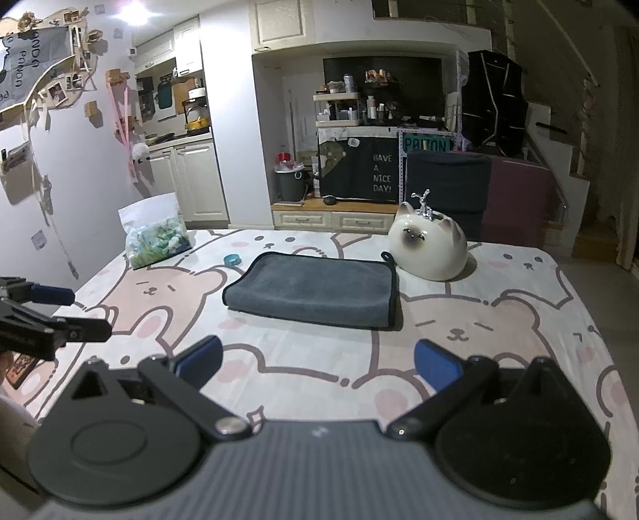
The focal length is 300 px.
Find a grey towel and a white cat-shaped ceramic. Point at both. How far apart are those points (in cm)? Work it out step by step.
Grey towel: at (324, 291), depth ~ 52.6 cm
White cat-shaped ceramic: at (427, 243), depth ~ 52.0 cm
Offset across the image ~ 20.7 cm
Depth offset = 52.6 - 52.0 = 0.6 cm
Total distance = sqrt(offset across the image**2 + depth offset**2) = sqrt(20.7**2 + 0.6**2) = 20.7 cm
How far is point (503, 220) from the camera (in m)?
1.70
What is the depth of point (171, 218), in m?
0.71
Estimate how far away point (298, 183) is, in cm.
231.4
